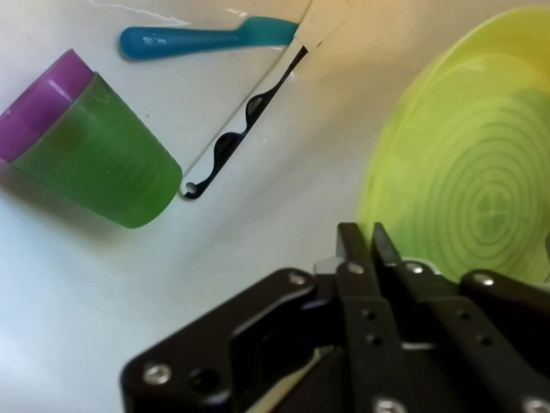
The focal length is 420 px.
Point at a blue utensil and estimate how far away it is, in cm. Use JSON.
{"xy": [145, 42], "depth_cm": 30.9}
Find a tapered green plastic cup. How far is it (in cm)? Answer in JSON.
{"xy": [97, 158], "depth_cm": 24.5}
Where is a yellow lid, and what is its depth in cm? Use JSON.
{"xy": [507, 124], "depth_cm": 20.2}
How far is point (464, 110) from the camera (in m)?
0.190
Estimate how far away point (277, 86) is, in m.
0.362
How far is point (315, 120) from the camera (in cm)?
38.5
